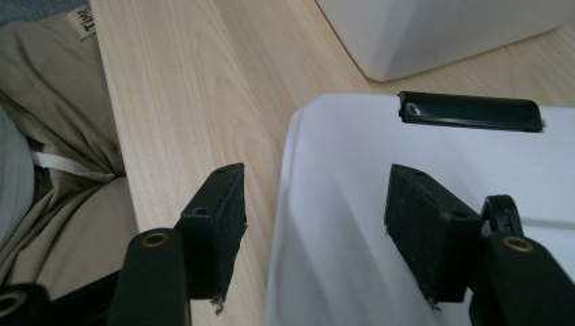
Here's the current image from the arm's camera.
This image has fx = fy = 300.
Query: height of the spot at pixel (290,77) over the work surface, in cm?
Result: 0.0 cm
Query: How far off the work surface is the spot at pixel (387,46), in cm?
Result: 3.3 cm
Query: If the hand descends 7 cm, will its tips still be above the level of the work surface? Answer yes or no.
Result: no
